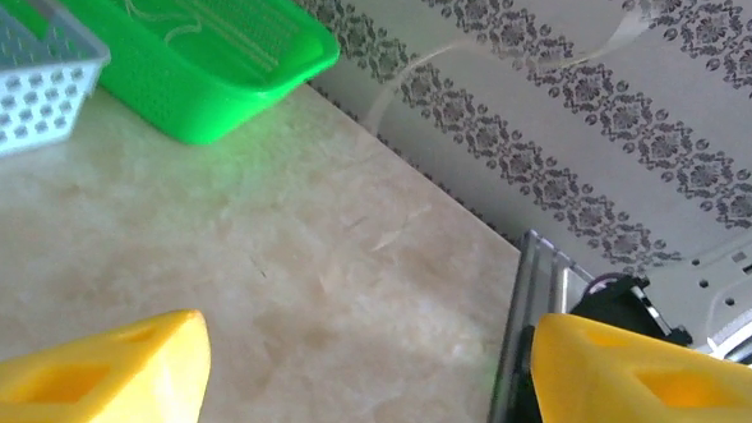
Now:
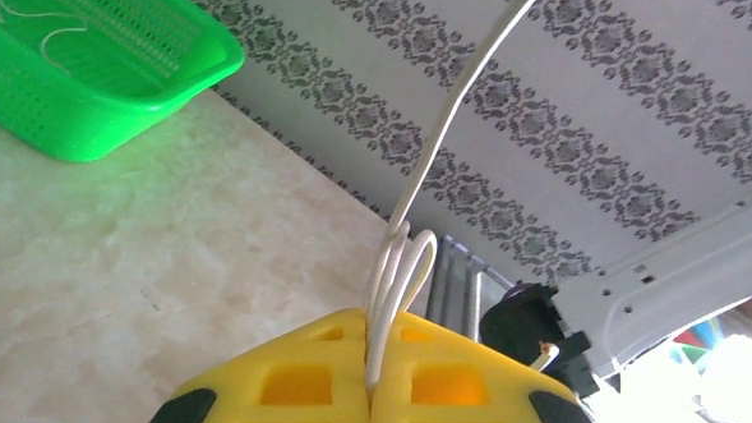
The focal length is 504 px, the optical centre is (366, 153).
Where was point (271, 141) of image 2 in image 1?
[361, 133]
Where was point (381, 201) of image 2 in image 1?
[465, 193]
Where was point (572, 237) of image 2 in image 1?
[668, 236]
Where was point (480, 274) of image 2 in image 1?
[567, 270]
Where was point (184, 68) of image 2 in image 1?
[285, 62]
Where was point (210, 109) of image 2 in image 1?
[306, 101]
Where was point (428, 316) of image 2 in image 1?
[513, 307]
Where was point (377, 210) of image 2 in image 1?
[462, 201]
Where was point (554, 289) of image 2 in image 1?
[645, 281]
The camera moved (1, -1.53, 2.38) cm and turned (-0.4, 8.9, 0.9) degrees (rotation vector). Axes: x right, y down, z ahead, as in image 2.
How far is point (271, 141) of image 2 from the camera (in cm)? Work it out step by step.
Match in image 1: (361, 133)
Lens distortion: small
With the camera's turn undone = (361, 133) rotated by (0.4, -8.9, -0.9) degrees = (282, 130)
Disparity in x = 282 − 271 = 11 px
Pixels from centre = 282 − 366 = -84 px
Depth = (focal length × move right − pixels from centre × move ahead) / disparity = (504 × 1 − (-84) × 2.38) / 11 = (504 − (-199.92)) / 11 = 703.92 / 11 = 64.0 cm
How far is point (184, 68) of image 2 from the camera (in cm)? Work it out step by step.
Match in image 1: (285, 62)
Lens distortion: small
With the camera's turn undone = (285, 62) rotated by (0.4, -8.9, -0.9) degrees = (200, 57)
Disparity in x = 200 − 184 = 16 px
Pixels from centre = 200 − 366 = -166 px
Depth = (focal length × move right − pixels from centre × move ahead) / disparity = (504 × 1 − (-166) × 2.38) / 16 = (504 − (-395.08)) / 16 = 899.08 / 16 = 56.2 cm
